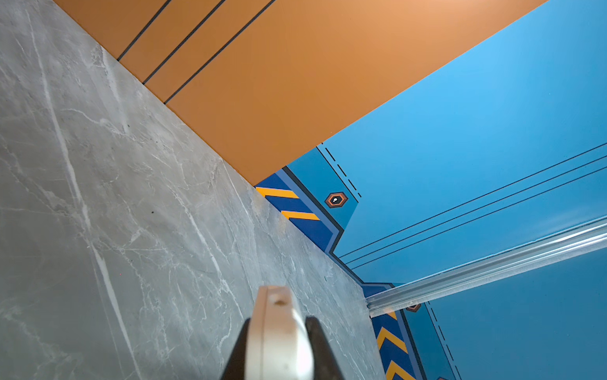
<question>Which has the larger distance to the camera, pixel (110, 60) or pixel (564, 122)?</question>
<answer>pixel (564, 122)</answer>
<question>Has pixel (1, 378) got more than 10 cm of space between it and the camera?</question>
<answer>yes</answer>
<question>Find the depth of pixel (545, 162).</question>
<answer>53.6 cm</answer>
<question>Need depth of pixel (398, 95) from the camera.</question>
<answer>40.6 cm</answer>
